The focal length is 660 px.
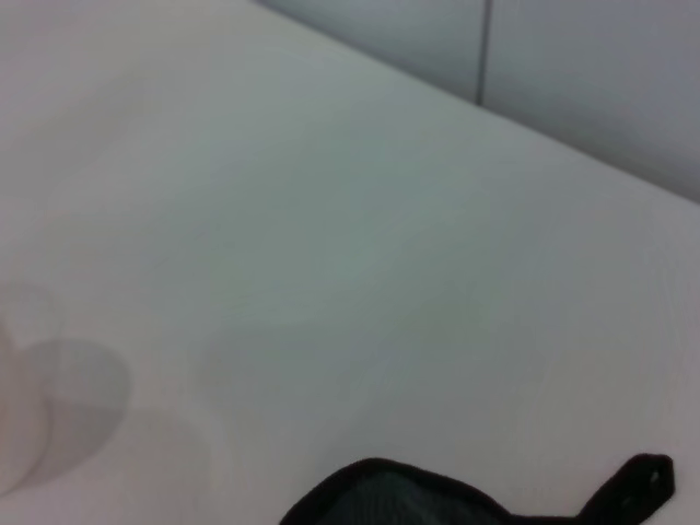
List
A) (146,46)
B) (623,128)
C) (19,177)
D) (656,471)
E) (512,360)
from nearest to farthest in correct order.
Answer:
(656,471) < (512,360) < (623,128) < (19,177) < (146,46)

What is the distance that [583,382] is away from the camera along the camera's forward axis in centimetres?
29.1

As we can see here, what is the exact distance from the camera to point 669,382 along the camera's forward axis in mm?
288

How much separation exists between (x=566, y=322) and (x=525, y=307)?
1.9 centimetres

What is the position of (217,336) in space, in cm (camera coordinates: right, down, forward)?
(-6.9, 3.5, 32.4)

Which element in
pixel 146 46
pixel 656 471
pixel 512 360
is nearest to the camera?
pixel 656 471

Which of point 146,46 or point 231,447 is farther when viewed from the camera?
point 146,46

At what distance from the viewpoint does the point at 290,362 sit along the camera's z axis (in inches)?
12.22

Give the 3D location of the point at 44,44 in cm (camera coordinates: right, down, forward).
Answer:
(-24.3, -17.1, 52.0)

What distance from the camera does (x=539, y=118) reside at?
39.8cm

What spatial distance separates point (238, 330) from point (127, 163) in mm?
160

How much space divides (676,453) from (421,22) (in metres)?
0.287

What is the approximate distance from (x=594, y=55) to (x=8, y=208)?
0.343 m

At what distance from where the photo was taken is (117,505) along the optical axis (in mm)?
270

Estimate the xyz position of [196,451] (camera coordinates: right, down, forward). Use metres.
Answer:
(-0.069, 0.080, 0.284)

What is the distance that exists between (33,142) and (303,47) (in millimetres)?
200

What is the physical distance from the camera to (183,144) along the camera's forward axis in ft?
1.409

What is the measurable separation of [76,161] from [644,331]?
34.6 cm

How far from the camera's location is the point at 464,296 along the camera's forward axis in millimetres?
329

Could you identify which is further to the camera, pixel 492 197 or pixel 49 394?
pixel 492 197

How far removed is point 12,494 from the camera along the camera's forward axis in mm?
275

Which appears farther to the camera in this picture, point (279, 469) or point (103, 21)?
point (103, 21)

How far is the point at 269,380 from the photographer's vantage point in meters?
0.305
